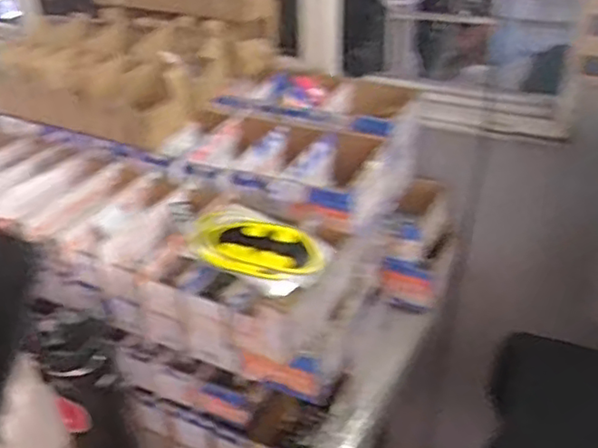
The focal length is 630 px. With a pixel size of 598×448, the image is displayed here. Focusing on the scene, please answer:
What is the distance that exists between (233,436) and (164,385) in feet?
0.365

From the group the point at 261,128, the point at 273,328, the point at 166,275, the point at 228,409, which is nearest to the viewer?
the point at 273,328

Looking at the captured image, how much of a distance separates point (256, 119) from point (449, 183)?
13.83 inches

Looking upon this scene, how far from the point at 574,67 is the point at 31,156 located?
814 mm

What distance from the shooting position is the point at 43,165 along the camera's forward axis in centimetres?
90.5

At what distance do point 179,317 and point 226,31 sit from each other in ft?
1.802

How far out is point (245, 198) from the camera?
81.0cm

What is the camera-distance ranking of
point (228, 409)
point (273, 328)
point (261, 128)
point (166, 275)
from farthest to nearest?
point (261, 128), point (228, 409), point (166, 275), point (273, 328)

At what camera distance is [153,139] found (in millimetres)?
895

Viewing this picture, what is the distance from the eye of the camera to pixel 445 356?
3.990ft

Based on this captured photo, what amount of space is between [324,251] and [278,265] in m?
0.058

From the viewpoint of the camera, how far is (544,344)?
2.615 feet

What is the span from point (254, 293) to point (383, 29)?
732 mm

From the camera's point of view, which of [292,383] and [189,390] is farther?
[189,390]

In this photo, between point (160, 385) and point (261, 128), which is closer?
point (160, 385)

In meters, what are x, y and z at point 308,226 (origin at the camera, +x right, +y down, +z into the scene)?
(0.009, 0.004, 0.760)

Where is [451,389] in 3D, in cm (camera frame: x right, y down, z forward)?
(28.9, 32.0, 122.8)

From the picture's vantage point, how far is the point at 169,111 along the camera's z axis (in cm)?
89.8

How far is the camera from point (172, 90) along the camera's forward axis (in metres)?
0.885

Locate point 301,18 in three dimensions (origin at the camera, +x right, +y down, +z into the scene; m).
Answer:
(0.000, -0.361, 1.132)

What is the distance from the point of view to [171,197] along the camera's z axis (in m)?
0.825

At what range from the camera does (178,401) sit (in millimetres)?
812
